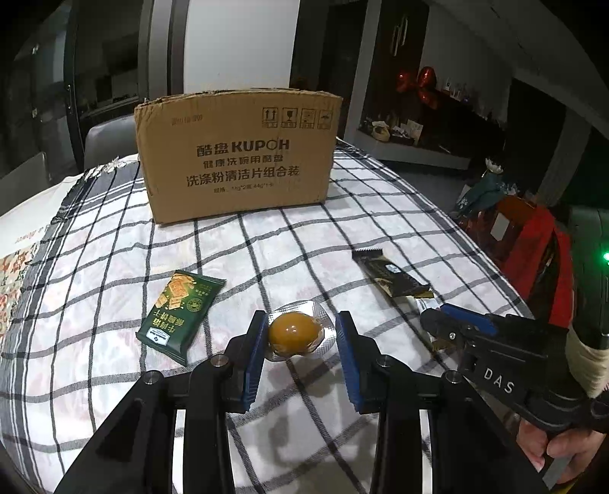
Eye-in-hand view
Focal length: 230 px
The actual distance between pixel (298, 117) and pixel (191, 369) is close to 26.2 centimeters.
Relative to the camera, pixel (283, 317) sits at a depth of 11.7 centimeters.
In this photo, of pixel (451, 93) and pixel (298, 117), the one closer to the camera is pixel (298, 117).
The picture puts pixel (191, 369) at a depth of 15.0 centimeters.
